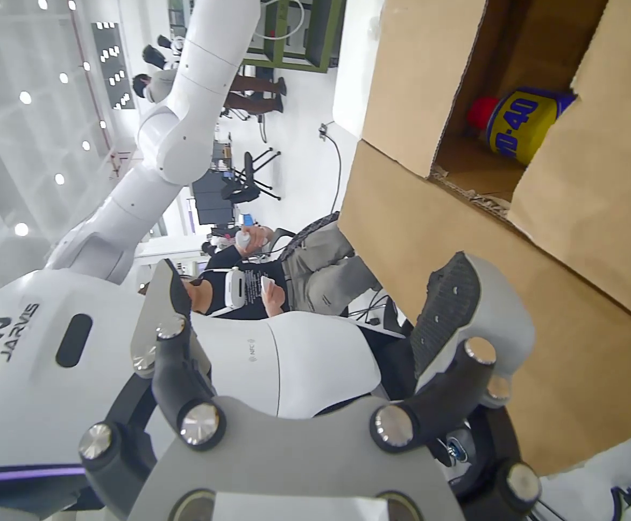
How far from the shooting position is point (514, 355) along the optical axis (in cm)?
7.6

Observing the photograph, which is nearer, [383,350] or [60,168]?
[383,350]

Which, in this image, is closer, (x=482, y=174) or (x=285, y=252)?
(x=482, y=174)

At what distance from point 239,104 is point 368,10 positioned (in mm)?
2790

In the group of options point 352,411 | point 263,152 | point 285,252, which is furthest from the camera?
point 263,152

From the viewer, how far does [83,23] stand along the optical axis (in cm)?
375.7

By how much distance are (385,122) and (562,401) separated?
247 mm

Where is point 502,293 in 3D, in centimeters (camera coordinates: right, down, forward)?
(5.8, 1.1, 8.0)

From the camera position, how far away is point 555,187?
0.127m

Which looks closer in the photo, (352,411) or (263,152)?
(352,411)

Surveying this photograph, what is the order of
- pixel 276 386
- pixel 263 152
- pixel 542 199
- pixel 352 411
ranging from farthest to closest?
pixel 263 152 → pixel 276 386 → pixel 542 199 → pixel 352 411

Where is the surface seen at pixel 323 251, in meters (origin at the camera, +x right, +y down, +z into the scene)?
(0.026, -0.036, 1.089)

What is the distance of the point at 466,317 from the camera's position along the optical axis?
3.08 inches

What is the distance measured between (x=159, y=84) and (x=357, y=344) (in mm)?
2502

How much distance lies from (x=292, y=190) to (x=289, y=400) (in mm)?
2712

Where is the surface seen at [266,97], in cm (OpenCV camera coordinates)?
(-59.0, -189.4, 285.4)

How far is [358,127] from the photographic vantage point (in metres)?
0.556

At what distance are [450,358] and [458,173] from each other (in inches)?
6.93

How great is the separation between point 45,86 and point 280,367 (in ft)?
20.276

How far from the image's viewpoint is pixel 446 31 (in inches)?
6.33

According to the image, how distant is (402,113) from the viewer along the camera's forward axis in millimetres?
217

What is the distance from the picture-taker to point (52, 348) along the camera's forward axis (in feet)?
0.849

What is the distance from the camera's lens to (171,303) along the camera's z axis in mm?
91
